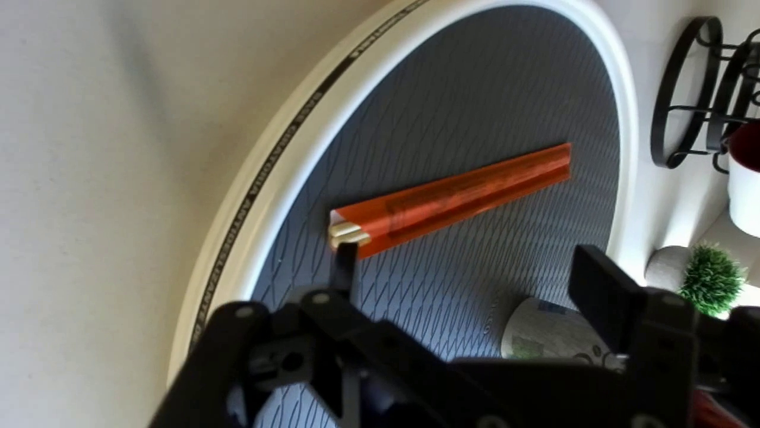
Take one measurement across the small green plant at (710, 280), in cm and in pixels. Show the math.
True size ≈ 8.0 cm
Opposite edges: (686, 270), (738, 292)
Apparent size = √((738 − 686)² + (292 − 270)²) = 56 px
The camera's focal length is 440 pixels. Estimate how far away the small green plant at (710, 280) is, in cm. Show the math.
Depth = focal length × true size / apparent size = 440 × 8.0 / 56 = 62.9 cm
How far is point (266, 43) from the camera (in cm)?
16.8
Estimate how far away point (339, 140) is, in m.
0.18
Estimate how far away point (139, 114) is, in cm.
14.5
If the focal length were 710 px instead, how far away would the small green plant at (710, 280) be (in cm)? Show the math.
Depth = focal length × true size / apparent size = 710 × 8.0 / 56 = 101.4 cm
